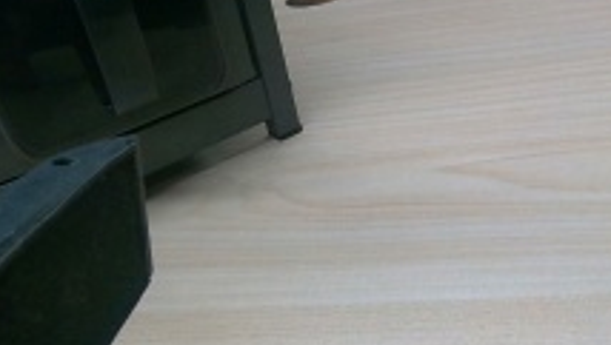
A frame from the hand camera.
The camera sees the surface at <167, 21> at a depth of 12.1in.
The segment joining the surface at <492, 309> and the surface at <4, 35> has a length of 8.8in.
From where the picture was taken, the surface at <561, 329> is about 7.9in away.
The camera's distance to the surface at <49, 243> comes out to 2.9in.
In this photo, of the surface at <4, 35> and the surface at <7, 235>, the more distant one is the surface at <4, 35>.
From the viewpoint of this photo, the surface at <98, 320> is 3.3in away.
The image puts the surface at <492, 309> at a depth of 8.4in.
